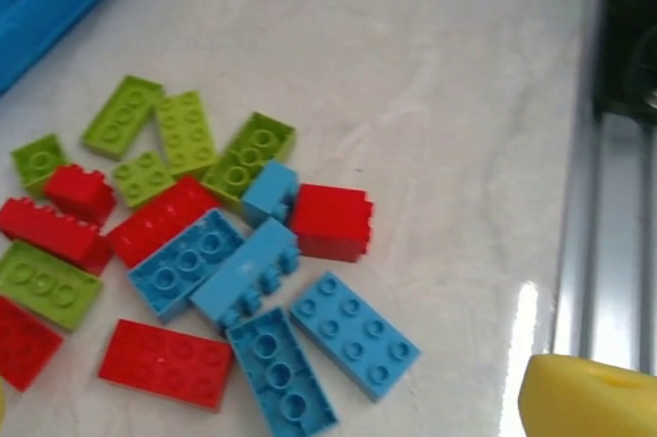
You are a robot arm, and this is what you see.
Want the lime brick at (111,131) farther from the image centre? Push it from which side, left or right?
right
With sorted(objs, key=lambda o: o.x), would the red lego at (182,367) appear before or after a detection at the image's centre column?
before
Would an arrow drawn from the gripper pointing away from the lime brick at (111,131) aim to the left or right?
right
